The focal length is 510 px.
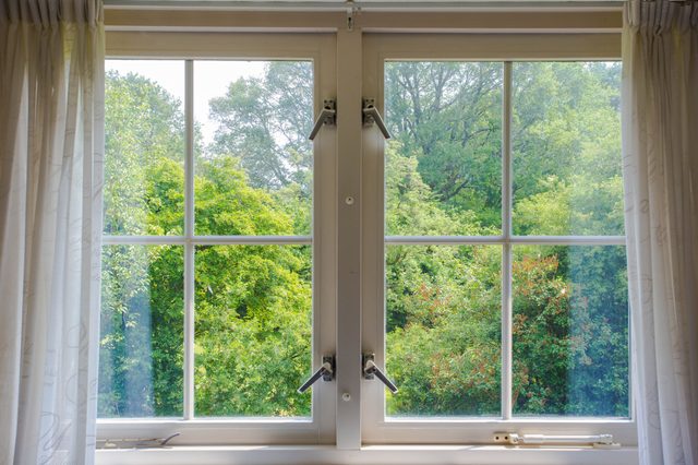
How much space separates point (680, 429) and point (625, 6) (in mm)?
1031

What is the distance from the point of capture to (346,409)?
1.35 meters

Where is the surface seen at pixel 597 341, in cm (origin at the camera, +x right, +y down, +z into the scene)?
(69, 30, 141)

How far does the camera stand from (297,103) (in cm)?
140

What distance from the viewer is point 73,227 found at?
4.05 ft

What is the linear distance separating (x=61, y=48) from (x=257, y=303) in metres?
0.80

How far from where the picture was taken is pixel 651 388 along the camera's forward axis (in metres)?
1.23

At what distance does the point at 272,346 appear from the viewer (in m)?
1.40

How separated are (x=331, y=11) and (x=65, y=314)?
3.31 feet

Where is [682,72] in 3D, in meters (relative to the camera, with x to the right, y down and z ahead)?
(0.82, -0.39, 1.25)

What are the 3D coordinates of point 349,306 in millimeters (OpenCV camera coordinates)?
(1, 194, 1345)

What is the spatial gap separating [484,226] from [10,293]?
3.93 feet

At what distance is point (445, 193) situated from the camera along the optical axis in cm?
141

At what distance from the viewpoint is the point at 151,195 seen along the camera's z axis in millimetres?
1396

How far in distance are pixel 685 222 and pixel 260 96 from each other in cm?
113

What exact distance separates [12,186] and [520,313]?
133 centimetres

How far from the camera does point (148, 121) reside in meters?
1.39

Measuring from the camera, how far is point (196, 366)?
55.2 inches
